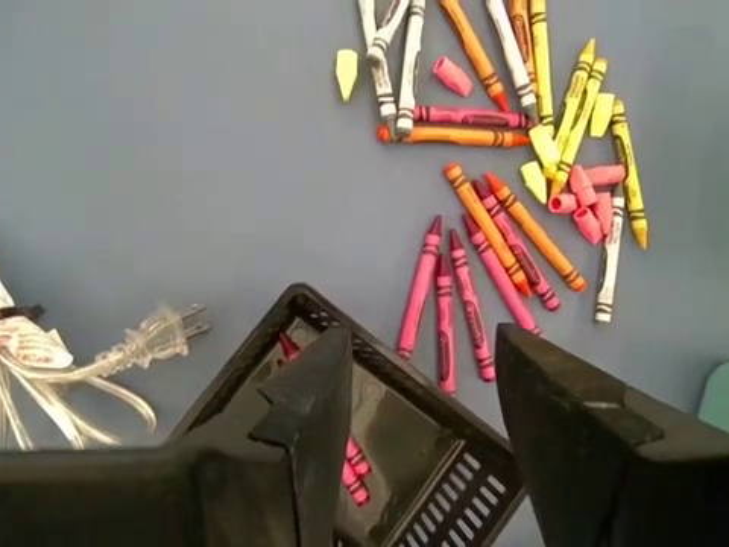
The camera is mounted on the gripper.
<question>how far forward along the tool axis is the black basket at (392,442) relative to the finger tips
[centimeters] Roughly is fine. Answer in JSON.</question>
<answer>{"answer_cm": 13}</answer>
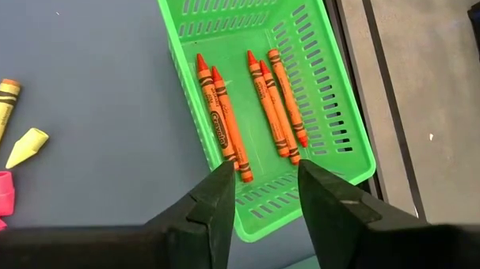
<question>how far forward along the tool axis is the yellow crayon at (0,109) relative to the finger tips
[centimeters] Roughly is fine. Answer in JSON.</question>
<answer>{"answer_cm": 4}</answer>
